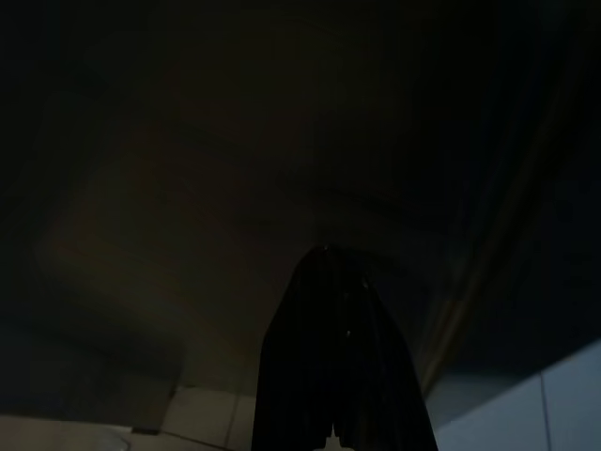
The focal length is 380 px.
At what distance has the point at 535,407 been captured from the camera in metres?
0.72

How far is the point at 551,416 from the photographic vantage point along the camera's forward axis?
0.71 metres

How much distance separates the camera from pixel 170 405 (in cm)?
87.6

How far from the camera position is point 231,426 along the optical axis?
830 mm

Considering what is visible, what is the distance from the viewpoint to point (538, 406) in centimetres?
72.3

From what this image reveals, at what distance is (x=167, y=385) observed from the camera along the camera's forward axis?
2.855 ft
